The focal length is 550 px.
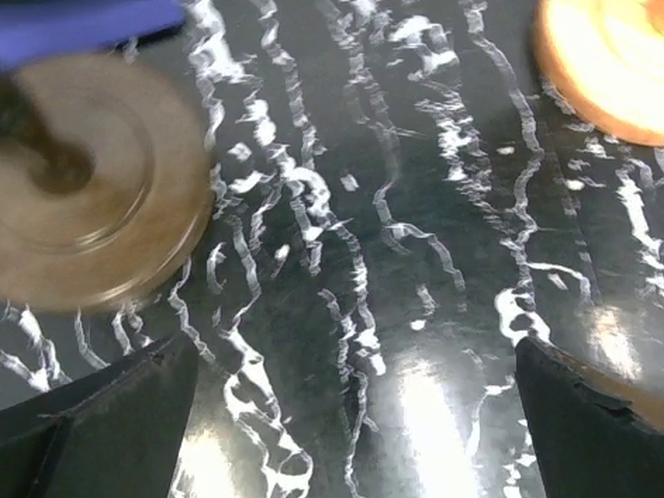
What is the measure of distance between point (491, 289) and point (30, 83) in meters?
0.301

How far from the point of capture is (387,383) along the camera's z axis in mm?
309

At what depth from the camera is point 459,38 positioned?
0.364 meters

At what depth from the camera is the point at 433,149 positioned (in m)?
0.345

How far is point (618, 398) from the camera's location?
0.095 meters

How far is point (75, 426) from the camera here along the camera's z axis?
3.32 inches

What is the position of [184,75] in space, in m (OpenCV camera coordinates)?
(-0.091, -0.108, 0.353)

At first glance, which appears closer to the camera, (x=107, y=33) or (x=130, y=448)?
(x=130, y=448)

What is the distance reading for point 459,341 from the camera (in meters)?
0.316

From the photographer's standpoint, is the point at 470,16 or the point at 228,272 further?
the point at 470,16

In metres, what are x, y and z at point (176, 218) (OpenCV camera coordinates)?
(-0.087, -0.017, 0.315)

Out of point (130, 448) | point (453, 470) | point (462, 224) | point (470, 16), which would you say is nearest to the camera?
point (130, 448)

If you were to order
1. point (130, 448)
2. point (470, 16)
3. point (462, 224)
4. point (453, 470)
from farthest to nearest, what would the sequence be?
1. point (470, 16)
2. point (462, 224)
3. point (453, 470)
4. point (130, 448)

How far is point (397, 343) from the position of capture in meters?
0.315

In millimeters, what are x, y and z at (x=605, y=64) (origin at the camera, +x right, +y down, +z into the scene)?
(171, -115, 336)

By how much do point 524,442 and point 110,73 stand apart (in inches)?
12.97

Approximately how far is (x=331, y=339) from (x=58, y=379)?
152mm

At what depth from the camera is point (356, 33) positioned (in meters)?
0.363

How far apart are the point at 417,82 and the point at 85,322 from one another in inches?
9.75

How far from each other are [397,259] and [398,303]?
2.6 centimetres

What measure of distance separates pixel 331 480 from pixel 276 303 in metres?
0.104

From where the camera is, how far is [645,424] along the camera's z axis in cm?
8.3

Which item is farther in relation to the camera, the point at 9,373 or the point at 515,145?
the point at 515,145
